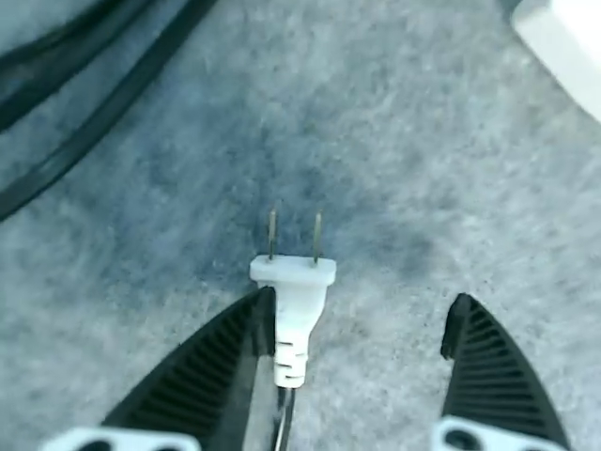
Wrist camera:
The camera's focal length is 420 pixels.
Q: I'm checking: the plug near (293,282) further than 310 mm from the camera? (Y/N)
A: N
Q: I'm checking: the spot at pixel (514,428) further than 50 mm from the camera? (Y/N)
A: Y
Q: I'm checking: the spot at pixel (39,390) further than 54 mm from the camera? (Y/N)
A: Y
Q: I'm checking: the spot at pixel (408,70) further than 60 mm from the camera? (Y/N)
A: Y
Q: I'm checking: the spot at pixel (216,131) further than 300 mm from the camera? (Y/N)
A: N
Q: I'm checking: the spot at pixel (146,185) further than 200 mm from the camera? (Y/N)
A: N
